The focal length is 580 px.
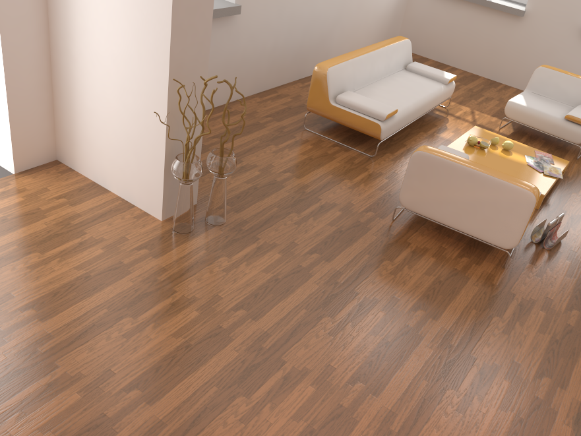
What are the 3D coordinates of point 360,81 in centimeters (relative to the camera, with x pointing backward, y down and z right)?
(-590, -138, 71)

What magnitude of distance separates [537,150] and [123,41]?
4.19 meters

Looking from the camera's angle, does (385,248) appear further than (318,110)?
No

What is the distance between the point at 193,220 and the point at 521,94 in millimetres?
4503

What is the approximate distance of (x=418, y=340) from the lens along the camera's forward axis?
343 centimetres

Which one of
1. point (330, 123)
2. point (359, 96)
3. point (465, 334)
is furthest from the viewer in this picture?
point (330, 123)

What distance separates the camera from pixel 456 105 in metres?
7.06

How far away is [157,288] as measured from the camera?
346 centimetres

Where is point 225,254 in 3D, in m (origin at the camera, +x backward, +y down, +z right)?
(-3.84, 0.24, -0.42)

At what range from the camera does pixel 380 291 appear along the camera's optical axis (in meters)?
3.76

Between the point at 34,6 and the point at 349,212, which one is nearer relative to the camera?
the point at 34,6

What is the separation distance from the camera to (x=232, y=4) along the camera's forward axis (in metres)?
5.39

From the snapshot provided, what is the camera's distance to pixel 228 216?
4.23 metres

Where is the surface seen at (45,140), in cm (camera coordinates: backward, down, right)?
(-435, -57, -181)

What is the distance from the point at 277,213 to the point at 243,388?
169 centimetres

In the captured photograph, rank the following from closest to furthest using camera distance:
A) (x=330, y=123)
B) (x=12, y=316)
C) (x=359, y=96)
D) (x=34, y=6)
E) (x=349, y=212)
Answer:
(x=12, y=316)
(x=34, y=6)
(x=349, y=212)
(x=359, y=96)
(x=330, y=123)

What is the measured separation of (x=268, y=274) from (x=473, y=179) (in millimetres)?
1564

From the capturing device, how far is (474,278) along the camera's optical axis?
13.3 feet

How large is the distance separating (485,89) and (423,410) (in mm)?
5859

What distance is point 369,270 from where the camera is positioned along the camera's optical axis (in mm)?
3934

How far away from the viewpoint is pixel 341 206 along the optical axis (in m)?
4.59

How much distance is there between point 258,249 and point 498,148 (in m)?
3.03

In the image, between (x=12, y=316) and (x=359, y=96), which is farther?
(x=359, y=96)
